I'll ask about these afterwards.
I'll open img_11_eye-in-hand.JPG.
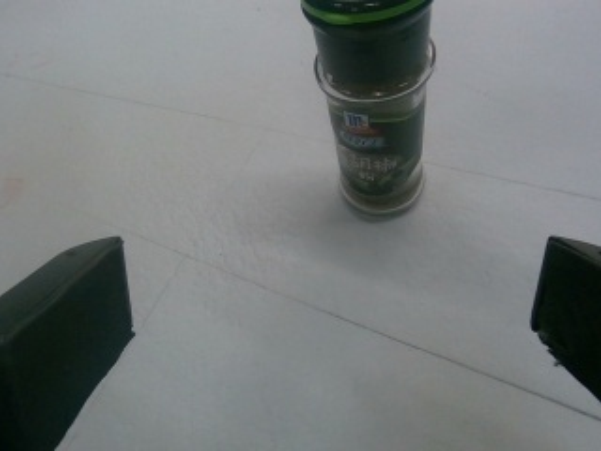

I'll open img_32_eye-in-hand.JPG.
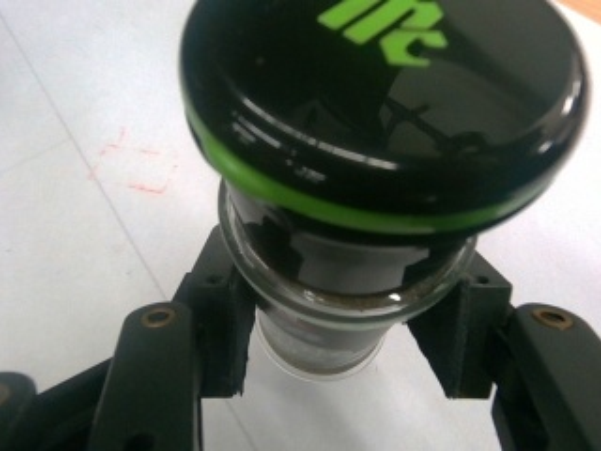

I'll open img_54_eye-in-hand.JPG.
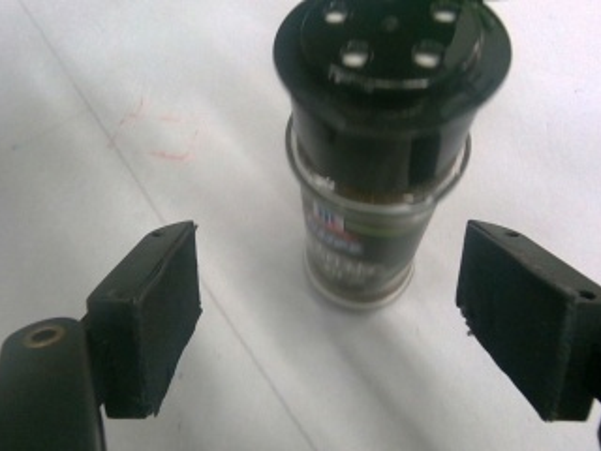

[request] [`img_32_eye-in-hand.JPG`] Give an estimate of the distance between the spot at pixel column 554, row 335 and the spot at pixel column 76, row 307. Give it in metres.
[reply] About 0.176 metres.
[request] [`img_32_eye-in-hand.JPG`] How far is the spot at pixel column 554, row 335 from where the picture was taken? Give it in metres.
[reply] About 0.064 metres.
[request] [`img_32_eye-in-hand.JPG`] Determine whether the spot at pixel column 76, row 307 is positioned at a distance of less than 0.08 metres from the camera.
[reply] No.
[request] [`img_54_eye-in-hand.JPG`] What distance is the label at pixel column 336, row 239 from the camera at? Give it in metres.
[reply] About 0.107 metres.
